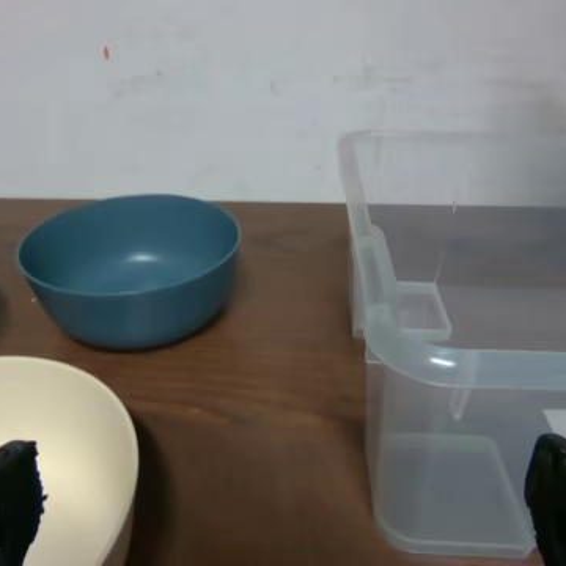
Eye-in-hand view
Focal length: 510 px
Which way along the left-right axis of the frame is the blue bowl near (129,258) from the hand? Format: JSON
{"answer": "left"}
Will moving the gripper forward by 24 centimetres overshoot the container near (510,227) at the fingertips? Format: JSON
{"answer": false}
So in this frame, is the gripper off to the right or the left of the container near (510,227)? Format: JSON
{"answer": "left"}
